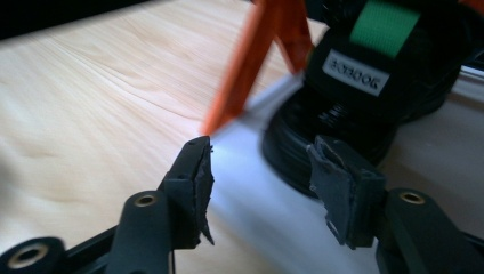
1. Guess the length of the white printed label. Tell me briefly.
26 mm, roughly.
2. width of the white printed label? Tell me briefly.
Around 10 mm across.
